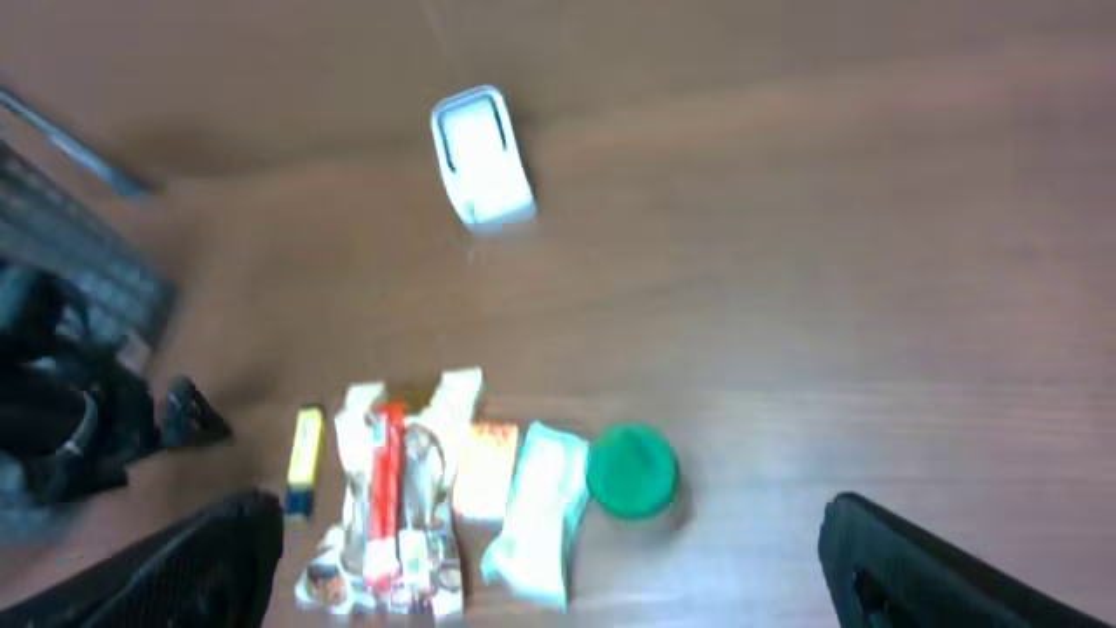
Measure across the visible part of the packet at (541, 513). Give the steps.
Physical size ~ 6.3 cm
Edges: (509, 502), (578, 526)
Size in pixels = sqrt((578 - 509)**2 + (526 - 502)**2) = 73 px
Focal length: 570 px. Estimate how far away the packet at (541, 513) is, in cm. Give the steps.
Depth = focal length * physical size / size in pixels = 570 * 6.3 / 73 = 49.2 cm
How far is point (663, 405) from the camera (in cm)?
50.9
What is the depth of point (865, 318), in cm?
49.2
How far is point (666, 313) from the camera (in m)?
0.56
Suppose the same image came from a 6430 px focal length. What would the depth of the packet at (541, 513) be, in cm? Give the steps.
Depth = focal length * physical size / size in pixels = 6430 * 6.3 / 73 = 554.9 cm
